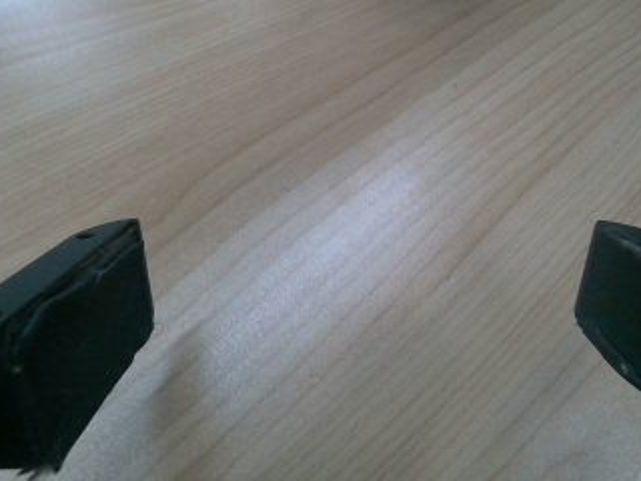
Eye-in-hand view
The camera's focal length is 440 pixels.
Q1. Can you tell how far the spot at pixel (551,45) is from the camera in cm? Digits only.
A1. 18.7

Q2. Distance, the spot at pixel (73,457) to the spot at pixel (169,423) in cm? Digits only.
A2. 2.2

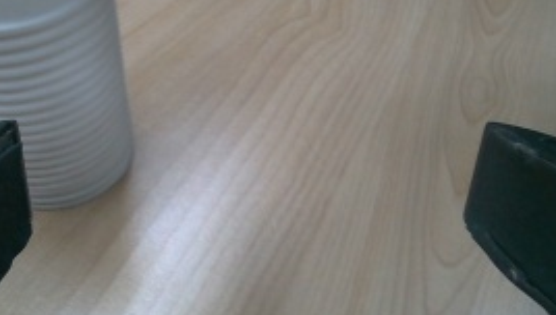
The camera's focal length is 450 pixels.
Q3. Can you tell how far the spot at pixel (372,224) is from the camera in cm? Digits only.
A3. 22.0

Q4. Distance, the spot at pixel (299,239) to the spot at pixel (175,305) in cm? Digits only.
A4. 6.3

